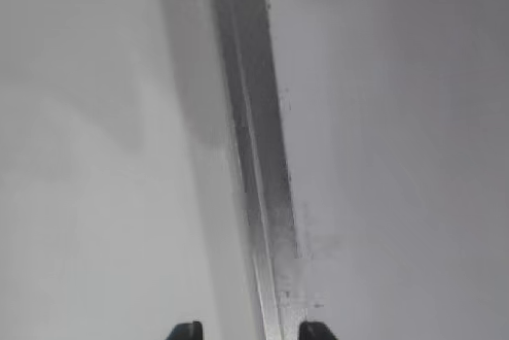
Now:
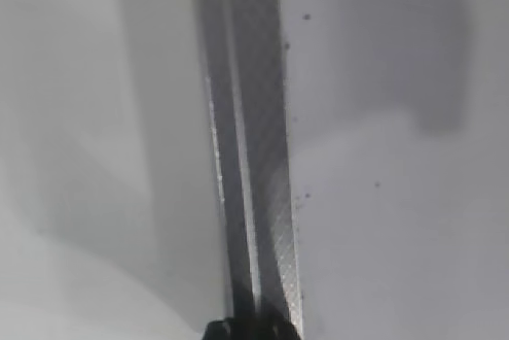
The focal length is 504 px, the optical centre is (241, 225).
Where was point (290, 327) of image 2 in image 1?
on the gripper
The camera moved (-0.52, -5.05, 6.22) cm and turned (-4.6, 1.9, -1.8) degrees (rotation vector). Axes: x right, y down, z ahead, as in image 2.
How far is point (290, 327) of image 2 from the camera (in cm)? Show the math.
In image 1: it moves with the camera, so can't triangulate
Estimated depth ≈ 11.2 cm
